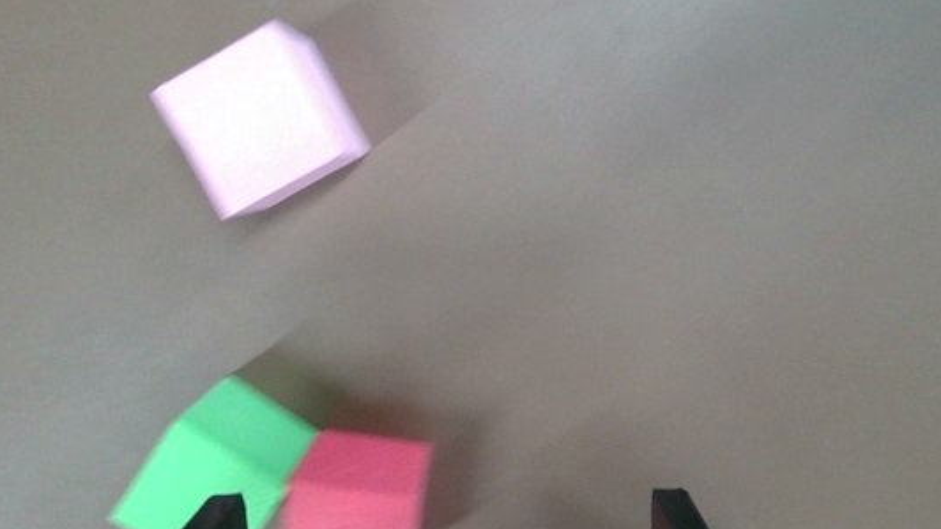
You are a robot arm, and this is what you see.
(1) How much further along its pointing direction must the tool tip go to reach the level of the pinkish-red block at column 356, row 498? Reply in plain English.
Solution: Around 14.8 centimetres to go.
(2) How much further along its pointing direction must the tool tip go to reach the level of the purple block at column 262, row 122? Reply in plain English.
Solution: Around 13.8 centimetres to go.
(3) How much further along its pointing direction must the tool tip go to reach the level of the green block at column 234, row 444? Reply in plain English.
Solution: Around 15.5 centimetres to go.
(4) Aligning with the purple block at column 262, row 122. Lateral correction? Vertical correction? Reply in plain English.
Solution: Approximately 8.6 centimetres left and 10.0 centimetres up.
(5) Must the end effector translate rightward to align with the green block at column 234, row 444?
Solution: no
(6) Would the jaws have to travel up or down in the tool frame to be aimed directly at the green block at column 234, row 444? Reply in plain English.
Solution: To aim directly at the green block at column 234, row 444, the end effector must shift, in its own frame, down.
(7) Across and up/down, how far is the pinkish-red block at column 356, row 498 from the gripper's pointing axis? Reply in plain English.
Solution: It's 5.3 centimetres left and 7.1 centimetres down in the gripper's frame.
